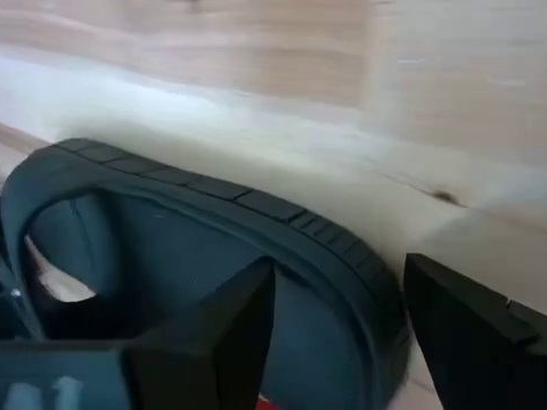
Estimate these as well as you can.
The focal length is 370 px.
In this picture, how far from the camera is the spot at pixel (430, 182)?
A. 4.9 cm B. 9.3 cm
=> B. 9.3 cm
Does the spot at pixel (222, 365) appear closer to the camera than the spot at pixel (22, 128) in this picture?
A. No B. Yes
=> B. Yes
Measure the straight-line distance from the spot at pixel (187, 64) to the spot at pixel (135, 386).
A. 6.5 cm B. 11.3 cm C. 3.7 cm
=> B. 11.3 cm
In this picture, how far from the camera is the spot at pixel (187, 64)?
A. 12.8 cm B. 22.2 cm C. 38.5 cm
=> A. 12.8 cm
